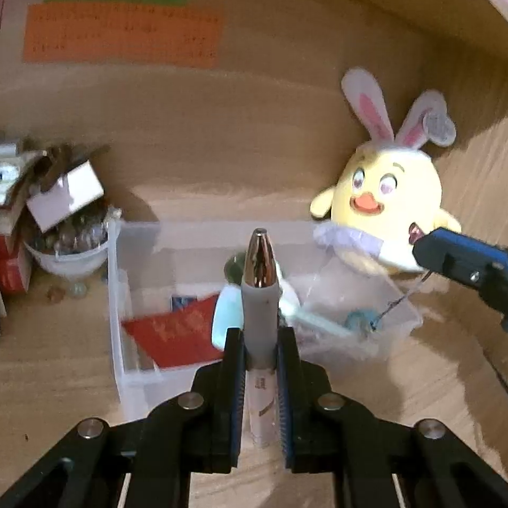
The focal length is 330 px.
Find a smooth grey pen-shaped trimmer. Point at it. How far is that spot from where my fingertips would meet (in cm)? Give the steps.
Where the fingertips would meet: at (261, 341), depth ≈ 13.1 cm
Smooth grey pen-shaped trimmer: at (260, 287), depth ≈ 9.6 cm
Forward = object depth − fingertip depth = 9.6 − 13.1 = -3.5 cm
Right of the fingertips ≈ 0.0 cm
Down from the fingertips ≈ -2.5 cm
Total distance = √(forward² + right² + down²) = √((-3.5)² + 0.0² + (-2.5)²) = 4.3 cm
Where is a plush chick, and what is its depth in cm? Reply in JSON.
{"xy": [388, 191], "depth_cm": 37.1}
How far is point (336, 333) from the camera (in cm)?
30.2
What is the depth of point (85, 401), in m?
0.212
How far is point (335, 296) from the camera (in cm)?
39.0
